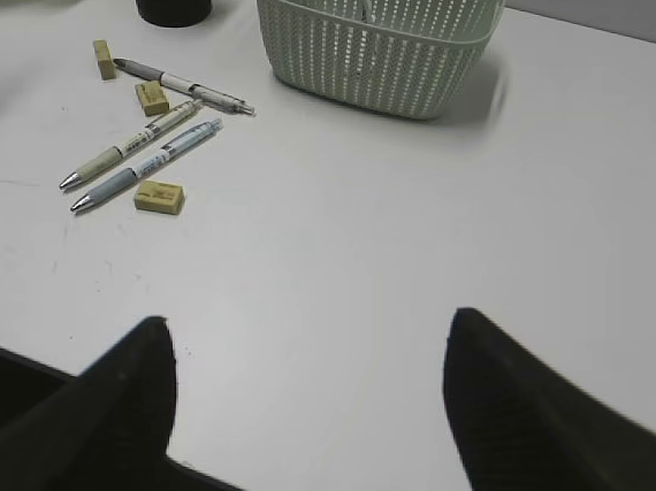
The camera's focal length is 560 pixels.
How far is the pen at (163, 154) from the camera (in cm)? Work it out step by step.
Physical size ~ 14.3 cm
Opposite edges: (73, 211), (220, 120)
Size in the image = sqrt((220 - 73)**2 + (211 - 120)**2) = 173 px
Depth = focal length * physical size / size in the image = 560 * 14.3 / 173 = 46.3 cm
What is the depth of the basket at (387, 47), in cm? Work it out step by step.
Physical size ~ 18.8 cm
Opposite edges: (266, 51), (482, 51)
Size in the image = 482 - 266 = 216 px
Depth = focal length * physical size / size in the image = 560 * 18.8 / 216 = 48.7 cm
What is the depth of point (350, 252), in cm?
41.8
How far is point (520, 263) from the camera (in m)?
0.42
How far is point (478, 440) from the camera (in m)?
0.10
